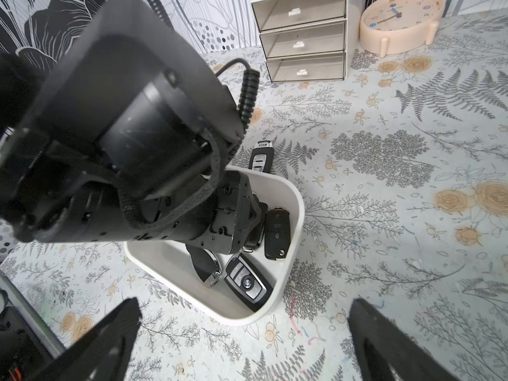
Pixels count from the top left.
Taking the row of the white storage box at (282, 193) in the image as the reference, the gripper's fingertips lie below it.
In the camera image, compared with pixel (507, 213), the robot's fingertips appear lower.
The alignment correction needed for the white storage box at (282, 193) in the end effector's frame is 5.0 cm right and 5.1 cm down.
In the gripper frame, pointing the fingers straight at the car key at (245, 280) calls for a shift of 0.1 cm right and 13.0 cm down.
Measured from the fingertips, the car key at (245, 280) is 18.5 cm away.
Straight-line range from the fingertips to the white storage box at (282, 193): 20.9 cm.
